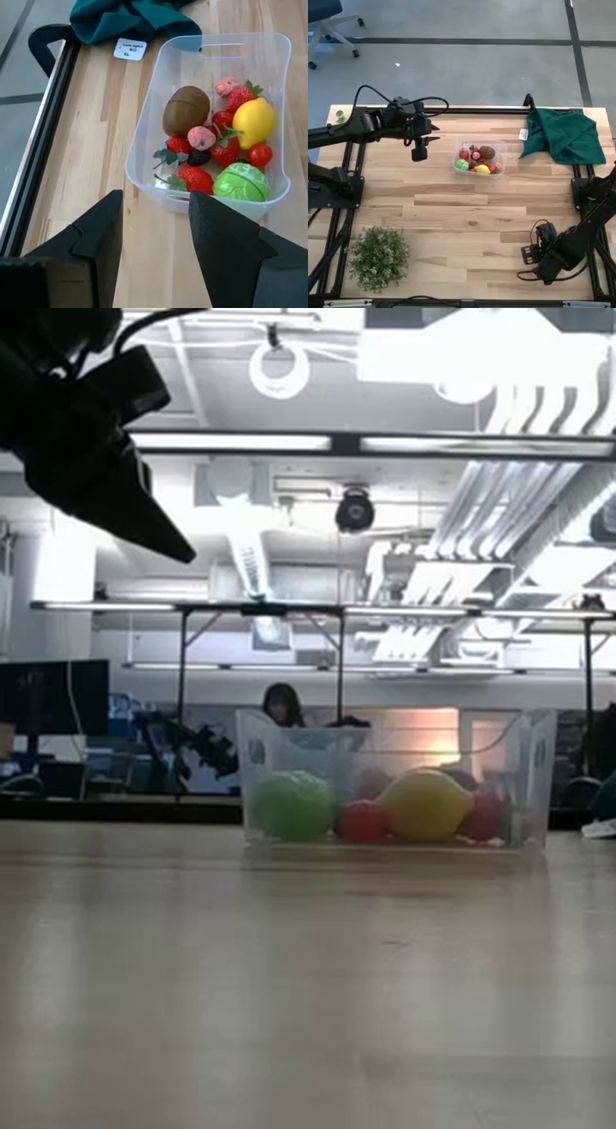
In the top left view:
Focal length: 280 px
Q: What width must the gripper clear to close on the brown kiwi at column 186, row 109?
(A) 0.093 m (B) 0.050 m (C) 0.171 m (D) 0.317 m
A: B
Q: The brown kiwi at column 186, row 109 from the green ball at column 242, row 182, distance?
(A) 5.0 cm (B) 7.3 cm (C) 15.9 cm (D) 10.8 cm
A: D
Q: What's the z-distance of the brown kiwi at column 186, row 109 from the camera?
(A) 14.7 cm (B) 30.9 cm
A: B
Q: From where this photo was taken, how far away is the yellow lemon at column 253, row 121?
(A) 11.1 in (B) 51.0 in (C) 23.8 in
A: A
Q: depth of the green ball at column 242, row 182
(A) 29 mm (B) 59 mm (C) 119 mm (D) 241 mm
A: D
